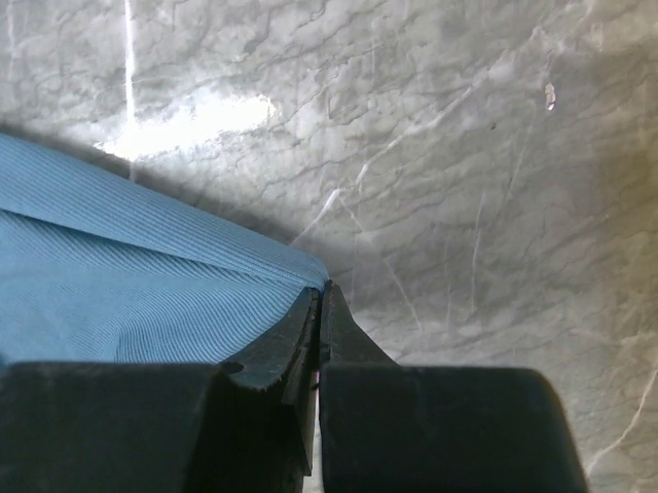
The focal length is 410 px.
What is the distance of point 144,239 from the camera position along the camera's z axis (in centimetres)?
15.8

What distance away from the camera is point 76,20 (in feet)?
0.485

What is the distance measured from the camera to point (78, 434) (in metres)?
0.031

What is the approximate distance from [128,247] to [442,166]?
131mm

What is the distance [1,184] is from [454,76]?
0.177 metres

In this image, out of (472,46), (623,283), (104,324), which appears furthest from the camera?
(104,324)

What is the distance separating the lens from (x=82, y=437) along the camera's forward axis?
3.1cm

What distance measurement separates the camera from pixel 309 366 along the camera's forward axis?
77 mm

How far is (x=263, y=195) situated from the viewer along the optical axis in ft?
0.530

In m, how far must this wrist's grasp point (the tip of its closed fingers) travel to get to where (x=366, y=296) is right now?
0.028

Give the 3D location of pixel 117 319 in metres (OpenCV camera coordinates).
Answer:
(-0.100, 0.034, 0.183)

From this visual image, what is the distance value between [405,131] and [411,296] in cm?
6.6

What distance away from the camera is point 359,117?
15.0 cm

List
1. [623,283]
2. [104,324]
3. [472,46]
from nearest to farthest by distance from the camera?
[472,46]
[623,283]
[104,324]

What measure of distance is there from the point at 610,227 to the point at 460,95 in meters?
0.078

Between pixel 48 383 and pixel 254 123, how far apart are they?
0.439 ft

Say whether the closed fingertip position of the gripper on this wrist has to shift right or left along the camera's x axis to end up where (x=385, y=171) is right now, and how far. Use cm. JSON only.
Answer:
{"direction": "right", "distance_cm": 2.4}

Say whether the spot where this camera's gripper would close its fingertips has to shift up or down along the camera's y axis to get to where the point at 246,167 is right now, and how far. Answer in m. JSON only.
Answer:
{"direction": "up", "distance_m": 0.049}

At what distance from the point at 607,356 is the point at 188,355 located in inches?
7.21

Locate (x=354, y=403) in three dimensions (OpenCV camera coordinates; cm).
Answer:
(0.1, 1.3, 3.2)

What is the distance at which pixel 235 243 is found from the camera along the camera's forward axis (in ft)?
0.521

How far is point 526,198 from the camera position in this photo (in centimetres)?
15.4

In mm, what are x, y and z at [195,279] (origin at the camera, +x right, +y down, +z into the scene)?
(-60, 15, 173)

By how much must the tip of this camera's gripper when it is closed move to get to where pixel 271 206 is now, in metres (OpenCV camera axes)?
(-0.021, -0.034, 0.013)

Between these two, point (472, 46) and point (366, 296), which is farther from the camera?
point (366, 296)

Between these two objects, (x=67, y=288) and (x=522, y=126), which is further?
(x=67, y=288)

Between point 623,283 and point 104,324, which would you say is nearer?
point 623,283
